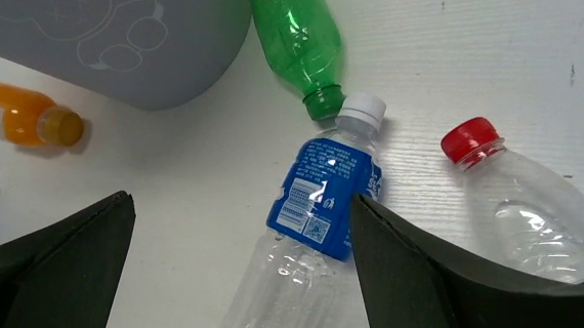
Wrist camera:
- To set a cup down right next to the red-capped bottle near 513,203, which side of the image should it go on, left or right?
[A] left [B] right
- B
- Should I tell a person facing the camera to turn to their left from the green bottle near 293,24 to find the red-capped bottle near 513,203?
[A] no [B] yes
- B
